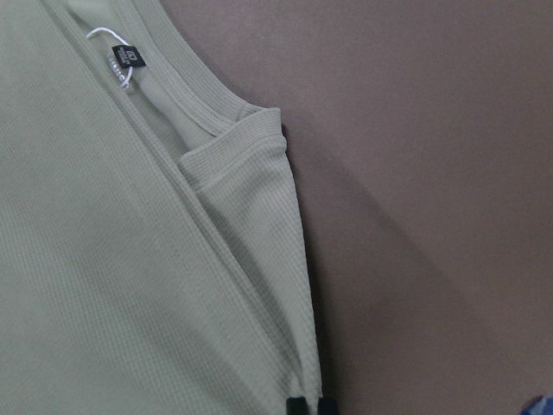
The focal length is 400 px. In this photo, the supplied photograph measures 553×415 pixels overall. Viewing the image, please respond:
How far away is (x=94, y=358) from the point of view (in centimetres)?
19.6

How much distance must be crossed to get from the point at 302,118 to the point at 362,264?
8.3 cm

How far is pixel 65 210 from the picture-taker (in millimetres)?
221

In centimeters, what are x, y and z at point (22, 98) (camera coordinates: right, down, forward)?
(-15.3, -6.4, 23.9)

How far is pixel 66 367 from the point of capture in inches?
7.95

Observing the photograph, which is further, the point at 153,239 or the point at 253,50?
the point at 253,50

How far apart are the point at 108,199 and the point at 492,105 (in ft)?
0.675

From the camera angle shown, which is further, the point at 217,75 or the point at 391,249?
the point at 217,75

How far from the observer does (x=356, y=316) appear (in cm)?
19.8

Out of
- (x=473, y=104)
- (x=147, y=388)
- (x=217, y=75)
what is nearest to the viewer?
(x=147, y=388)

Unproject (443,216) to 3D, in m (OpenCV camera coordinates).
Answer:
(0.082, 0.005, 0.198)

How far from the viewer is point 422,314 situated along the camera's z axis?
0.636 feet

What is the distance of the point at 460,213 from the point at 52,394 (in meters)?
0.226

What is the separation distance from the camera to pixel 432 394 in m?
0.188

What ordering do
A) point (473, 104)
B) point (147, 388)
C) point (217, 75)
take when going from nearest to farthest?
point (147, 388) → point (473, 104) → point (217, 75)

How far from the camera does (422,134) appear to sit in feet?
0.673

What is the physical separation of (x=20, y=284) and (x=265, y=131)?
0.515 ft

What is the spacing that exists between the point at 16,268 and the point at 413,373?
0.215m

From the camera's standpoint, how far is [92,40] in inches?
9.43

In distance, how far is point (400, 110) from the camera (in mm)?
208

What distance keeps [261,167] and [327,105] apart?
51mm

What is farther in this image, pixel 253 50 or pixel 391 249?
pixel 253 50

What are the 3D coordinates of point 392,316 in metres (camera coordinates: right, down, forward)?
(0.056, 0.054, 0.196)
